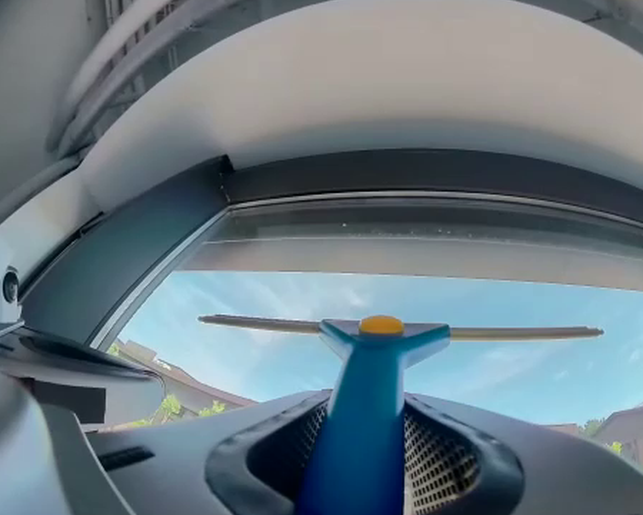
Checking: how far is the spot at pixel (x=202, y=175) from my camera right now? Estimated at 46.2cm.
Checking: how far is the spot at pixel (x=315, y=484) from my camera right now? Estimated at 5.4cm.
Checking: how far is the spot at pixel (x=325, y=439) from my camera right now? Estimated at 7.1cm.
Checking: how far is the spot at pixel (x=472, y=211) from my camera right now? Estimated at 35.5cm.
Checking: how far is the spot at pixel (x=240, y=115) from my camera right now? Estimated at 44.9cm.
Checking: how far is the spot at pixel (x=355, y=159) from my camera right now? Estimated at 42.5cm.
